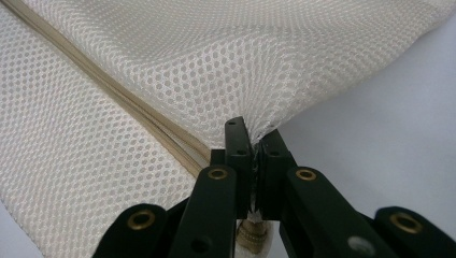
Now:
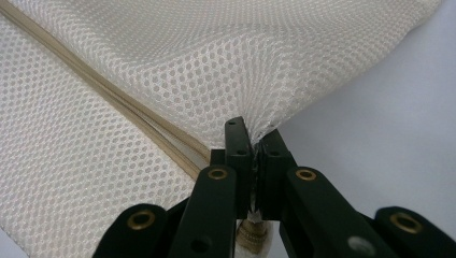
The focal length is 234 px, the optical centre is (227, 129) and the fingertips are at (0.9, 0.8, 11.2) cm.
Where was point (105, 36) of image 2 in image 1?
[113, 34]
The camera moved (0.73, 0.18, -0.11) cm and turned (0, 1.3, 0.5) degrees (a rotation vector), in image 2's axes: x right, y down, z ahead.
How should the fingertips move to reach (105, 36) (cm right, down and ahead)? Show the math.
Match in image 1: (113, 34)
Lens distortion: small
Corrected for the turn = (113, 34) rotated by (0, -1.3, -0.5) degrees = (106, 34)
Disparity in y = 34 - 36 = -2 px, too small to triangulate
Estimated depth: about 14.4 cm
Right of the camera = (x - centre x) * depth / focal length = (105 - 227) * 14.4 / 234 = -7.5 cm
Down from the camera = (y - centre y) * depth / focal length = (36 - 129) * 14.4 / 234 = -5.7 cm
Offset = (right, down, depth) - fingertips = (-7.5, -5.7, 14.4) - (0.9, 0.8, 11.2) = (-8.4, -6.5, 3.2) cm
Would closing now pinch that exact spot? no
